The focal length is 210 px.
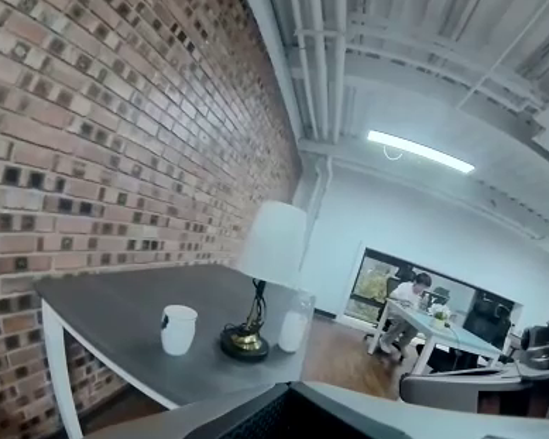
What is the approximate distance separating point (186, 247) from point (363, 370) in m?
2.083

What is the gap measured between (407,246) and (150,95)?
361.0 centimetres

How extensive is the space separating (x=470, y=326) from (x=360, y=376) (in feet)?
4.437

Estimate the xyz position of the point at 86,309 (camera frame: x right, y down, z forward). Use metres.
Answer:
(-0.492, 0.205, 0.414)

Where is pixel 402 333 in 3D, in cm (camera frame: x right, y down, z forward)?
(171.0, 143.2, 225.1)

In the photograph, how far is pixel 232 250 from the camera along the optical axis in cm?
181.7

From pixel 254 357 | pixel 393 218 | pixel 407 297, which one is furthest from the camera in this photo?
pixel 393 218

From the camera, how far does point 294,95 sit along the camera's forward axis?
2.258 meters

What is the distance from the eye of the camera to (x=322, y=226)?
3.330m

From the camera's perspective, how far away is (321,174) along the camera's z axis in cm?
331.7

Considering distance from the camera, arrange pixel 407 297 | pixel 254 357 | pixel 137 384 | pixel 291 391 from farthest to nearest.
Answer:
pixel 407 297 → pixel 254 357 → pixel 137 384 → pixel 291 391

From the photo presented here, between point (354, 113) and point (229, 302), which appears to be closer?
point (229, 302)

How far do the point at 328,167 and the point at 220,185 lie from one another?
2.006m

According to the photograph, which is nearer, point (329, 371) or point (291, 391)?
point (291, 391)

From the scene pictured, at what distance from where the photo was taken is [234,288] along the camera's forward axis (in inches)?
40.43

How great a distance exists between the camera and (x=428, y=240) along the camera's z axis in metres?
3.046

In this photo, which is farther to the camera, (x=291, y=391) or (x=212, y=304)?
(x=212, y=304)

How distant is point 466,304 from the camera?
2.847 meters

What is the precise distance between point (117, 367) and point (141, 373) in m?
0.071

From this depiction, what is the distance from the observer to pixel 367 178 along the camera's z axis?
3.359 meters

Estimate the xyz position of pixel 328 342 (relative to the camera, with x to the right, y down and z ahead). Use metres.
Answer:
(0.667, 1.487, 2.267)

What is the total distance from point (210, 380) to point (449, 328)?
82.76 inches

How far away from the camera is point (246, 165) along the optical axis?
1696 millimetres
